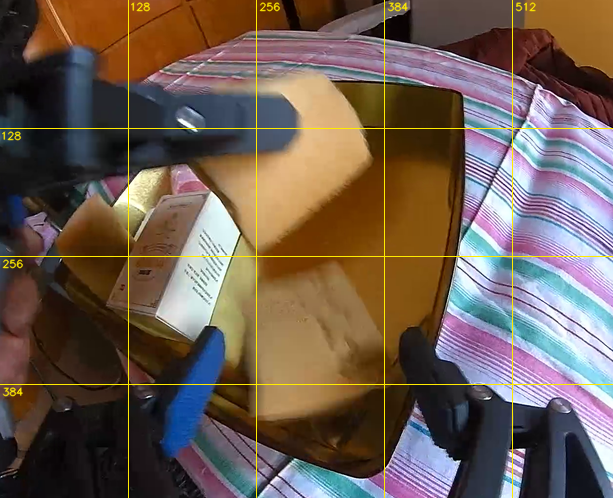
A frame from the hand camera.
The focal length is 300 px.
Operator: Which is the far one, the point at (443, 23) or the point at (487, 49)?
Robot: the point at (443, 23)
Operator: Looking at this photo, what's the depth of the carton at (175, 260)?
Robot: roughly 16.6 centimetres
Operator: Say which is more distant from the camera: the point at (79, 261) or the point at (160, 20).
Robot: the point at (160, 20)
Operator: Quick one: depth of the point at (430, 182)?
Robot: roughly 22.5 centimetres
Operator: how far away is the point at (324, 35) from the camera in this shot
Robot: roughly 50.6 centimetres
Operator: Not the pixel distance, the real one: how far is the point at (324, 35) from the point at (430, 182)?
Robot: roughly 48.2 centimetres
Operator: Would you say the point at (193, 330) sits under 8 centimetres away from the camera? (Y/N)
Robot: N
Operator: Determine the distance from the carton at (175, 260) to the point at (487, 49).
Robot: roughly 56.8 centimetres
